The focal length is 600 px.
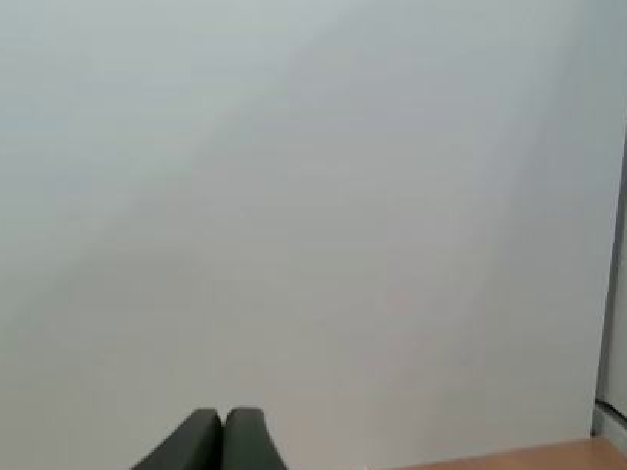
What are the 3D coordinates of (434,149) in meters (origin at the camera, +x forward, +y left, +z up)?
(0.517, -0.102, 0.072)

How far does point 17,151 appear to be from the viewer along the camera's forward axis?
450 millimetres

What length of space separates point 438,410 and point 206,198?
1.065ft

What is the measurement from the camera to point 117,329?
51.6 centimetres

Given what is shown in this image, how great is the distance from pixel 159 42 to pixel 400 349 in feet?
1.146

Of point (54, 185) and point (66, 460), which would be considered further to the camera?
point (66, 460)

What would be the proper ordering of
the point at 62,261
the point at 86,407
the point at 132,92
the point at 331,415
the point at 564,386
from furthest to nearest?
1. the point at 564,386
2. the point at 331,415
3. the point at 86,407
4. the point at 62,261
5. the point at 132,92

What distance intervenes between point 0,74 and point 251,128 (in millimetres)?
187

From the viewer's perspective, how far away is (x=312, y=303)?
1.786 ft

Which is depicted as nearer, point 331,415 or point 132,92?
point 132,92

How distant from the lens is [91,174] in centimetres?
46.8

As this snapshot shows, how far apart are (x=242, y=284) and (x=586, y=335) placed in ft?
1.190

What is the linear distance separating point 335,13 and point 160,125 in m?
0.159

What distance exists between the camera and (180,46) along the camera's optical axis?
0.449 m

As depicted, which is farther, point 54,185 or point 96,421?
point 96,421

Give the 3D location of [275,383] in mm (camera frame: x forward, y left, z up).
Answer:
(565, 36, -143)

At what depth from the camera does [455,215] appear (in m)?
0.543

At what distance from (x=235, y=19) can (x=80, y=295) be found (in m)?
0.259

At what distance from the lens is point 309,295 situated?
1.776 feet

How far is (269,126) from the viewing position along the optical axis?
1.584 feet

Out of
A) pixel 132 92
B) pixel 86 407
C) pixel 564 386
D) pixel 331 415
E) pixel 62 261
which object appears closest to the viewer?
pixel 132 92

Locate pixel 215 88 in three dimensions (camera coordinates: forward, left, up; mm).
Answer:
(465, 76, 113)

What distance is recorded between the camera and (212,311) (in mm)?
528
